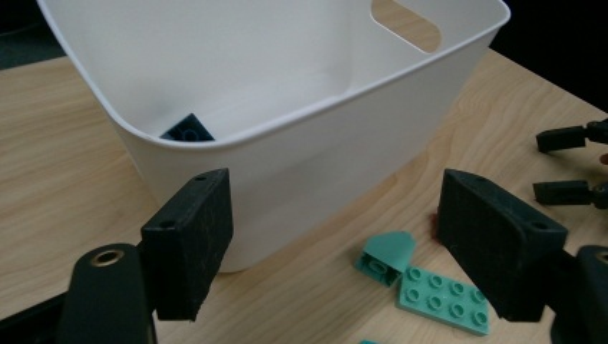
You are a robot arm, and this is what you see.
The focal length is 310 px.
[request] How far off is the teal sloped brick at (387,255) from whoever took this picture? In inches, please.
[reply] 8.5in
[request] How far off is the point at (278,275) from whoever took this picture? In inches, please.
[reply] 9.1in
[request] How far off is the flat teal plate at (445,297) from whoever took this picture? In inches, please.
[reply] 8.8in
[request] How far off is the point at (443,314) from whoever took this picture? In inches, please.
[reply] 8.6in
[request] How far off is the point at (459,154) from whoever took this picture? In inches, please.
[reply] 13.1in
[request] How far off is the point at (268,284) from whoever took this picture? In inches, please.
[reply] 8.9in
